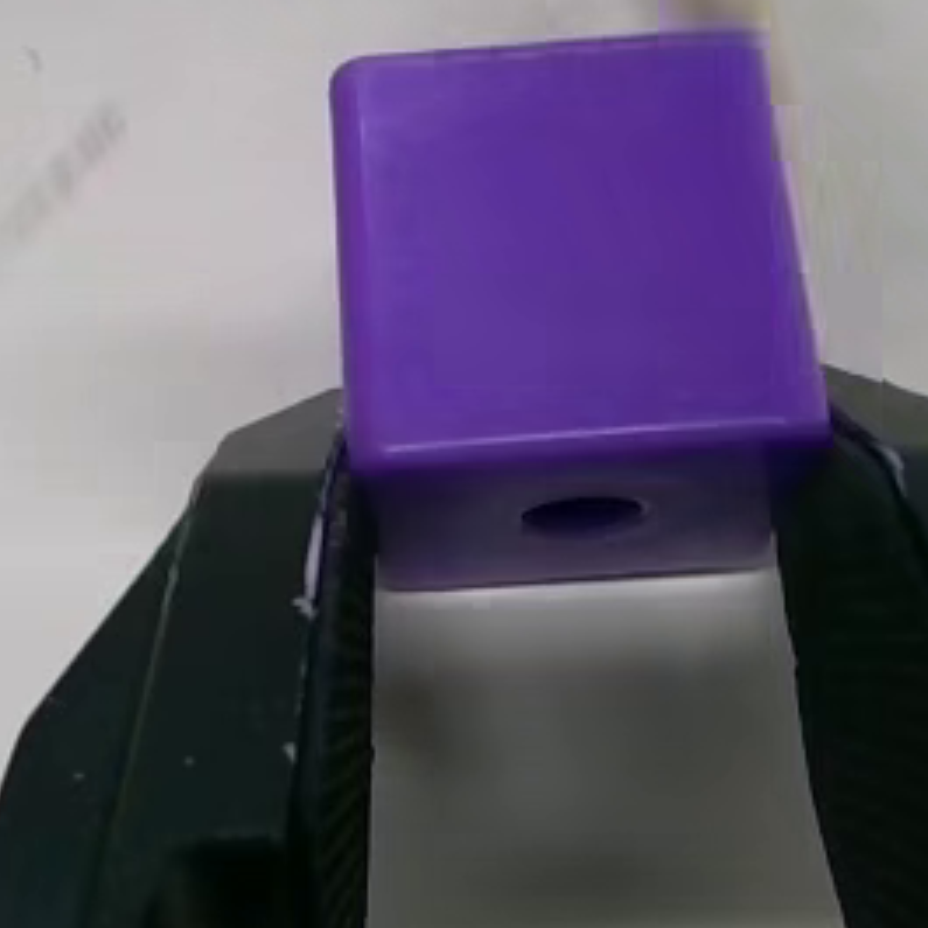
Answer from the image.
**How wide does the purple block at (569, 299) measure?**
About 0.027 m, judging by the image.

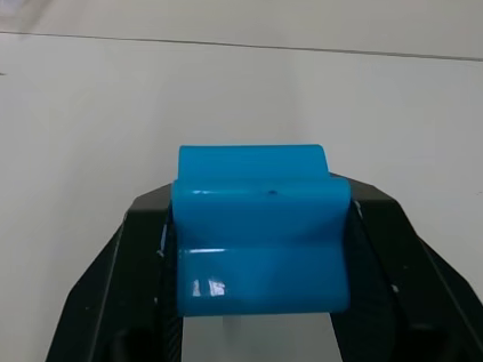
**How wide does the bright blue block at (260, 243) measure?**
About 0.029 m, judging by the image.

